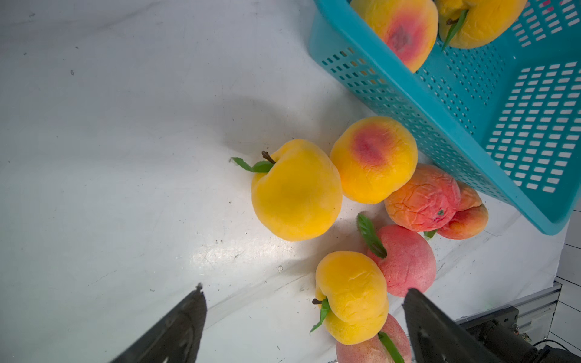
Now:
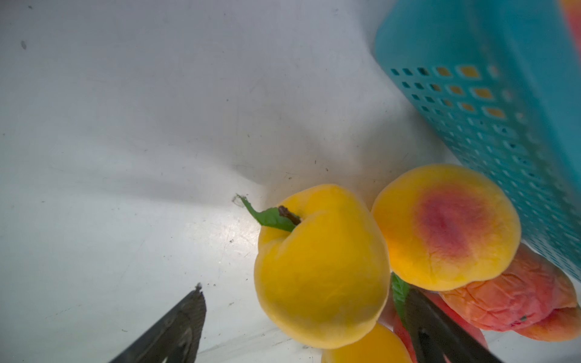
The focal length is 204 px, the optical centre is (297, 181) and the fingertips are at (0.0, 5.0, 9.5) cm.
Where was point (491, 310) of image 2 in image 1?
[419, 210]
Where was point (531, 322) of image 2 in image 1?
[449, 217]
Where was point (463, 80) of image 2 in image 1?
[352, 56]
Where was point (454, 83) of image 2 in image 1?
[350, 59]
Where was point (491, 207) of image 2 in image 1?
[393, 131]
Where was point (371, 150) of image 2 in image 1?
[322, 121]
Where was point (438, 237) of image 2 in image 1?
[366, 156]
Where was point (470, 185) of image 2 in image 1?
[380, 122]
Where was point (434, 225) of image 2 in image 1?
[363, 149]
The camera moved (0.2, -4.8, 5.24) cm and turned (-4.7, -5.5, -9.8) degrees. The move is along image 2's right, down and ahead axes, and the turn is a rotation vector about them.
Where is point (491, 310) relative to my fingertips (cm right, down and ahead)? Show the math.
Same point in image 1: (419, 210)
Lens distortion: small
With the camera's turn undone = (419, 210) rotated by (4.7, 5.5, 9.8) degrees = (440, 217)
Shift in y = 217 − 310 = -93 px
Pixels from centre = 217 − 181 = 36 px
Depth = (focal length × move down − pixels from centre × move ahead) / shift = (204 × (-4.8) − 36 × 5.24) / (-93) = (-979.2 − 188.64) / (-93) = -1167.84 / (-93) = 12.6 cm
Right of the camera ≈ 12.0 cm
Down from the camera ≈ 7.5 cm
Offset = (right, down, depth) − fingertips = (12.0, 7.5, 12.6) − (0.0, 5.0, 9.5) = (12.0, 2.5, 3.1) cm
Between the fingers? no
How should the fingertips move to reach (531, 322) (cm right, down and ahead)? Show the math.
Same point in image 1: (449, 217)
Lens distortion: small
With the camera's turn undone = (449, 217) rotated by (4.7, 5.5, 9.8) degrees = (471, 231)
Shift in y = 231 − 322 = -91 px
Pixels from centre = 231 − 181 = 50 px
Depth = (focal length × move down − pixels from centre × move ahead) / shift = (204 × (-4.8) − 50 × 5.24) / (-91) = (-979.2 − 262) / (-91) = -1241.2 / (-91) = 13.6 cm
Right of the camera ≈ 15.7 cm
Down from the camera ≈ 8.9 cm
Offset = (right, down, depth) − fingertips = (15.7, 8.9, 13.6) − (0.0, 5.0, 9.5) = (15.7, 3.9, 4.1) cm
Between the fingers? no
